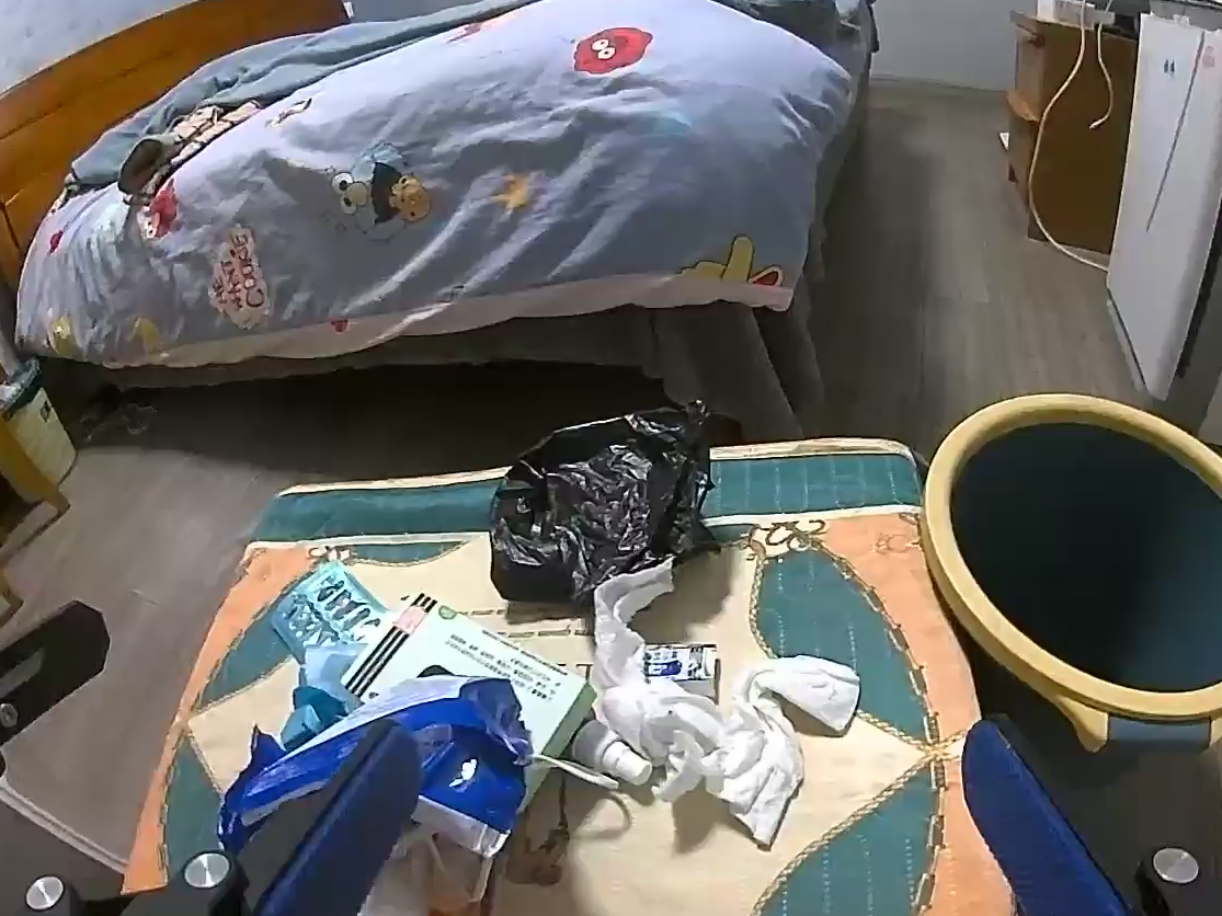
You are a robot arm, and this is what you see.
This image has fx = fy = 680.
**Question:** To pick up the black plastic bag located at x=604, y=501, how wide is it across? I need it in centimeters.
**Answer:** My estimate is 13.5 centimeters.

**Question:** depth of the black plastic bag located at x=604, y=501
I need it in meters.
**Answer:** 0.380 meters, roughly.

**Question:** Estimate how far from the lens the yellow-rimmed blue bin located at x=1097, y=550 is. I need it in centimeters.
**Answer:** Estimated at 47.6 centimeters.

